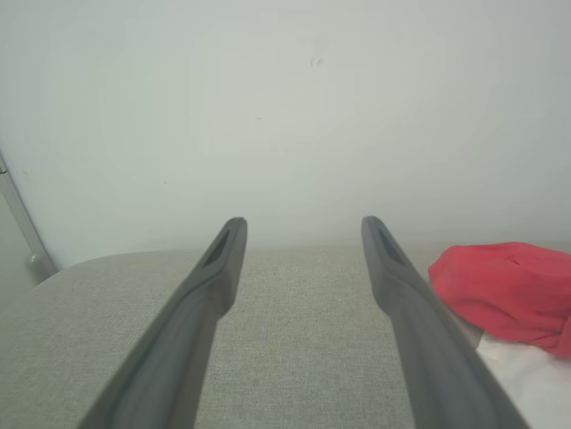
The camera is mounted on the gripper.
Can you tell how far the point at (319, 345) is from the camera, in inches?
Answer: The point at (319, 345) sits about 10.2 in away.
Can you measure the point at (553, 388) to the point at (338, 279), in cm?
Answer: I get 21.2 cm.
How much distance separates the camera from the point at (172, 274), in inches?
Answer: It's 15.7 in away.
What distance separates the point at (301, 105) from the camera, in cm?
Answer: Somewhere near 51.9 cm.
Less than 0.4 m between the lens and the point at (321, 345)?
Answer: Yes
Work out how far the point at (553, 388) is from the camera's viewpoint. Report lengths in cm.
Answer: Roughly 19.3 cm from the viewpoint.
